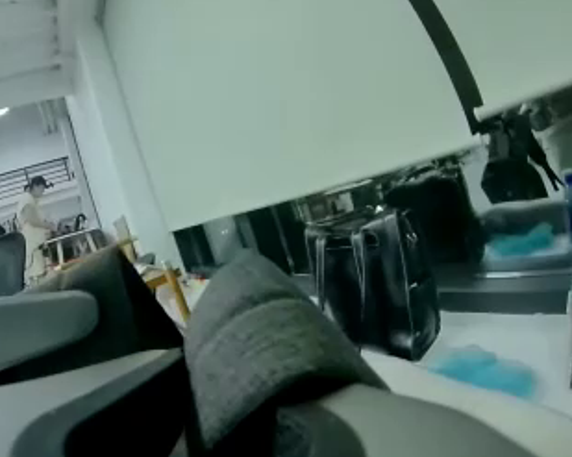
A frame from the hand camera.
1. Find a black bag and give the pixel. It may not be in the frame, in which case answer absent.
x=376, y=280
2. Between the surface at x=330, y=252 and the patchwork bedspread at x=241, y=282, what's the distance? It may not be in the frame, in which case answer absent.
absent
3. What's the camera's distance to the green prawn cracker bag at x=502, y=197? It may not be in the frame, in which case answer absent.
absent
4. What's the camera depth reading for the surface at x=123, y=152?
1571 millimeters.
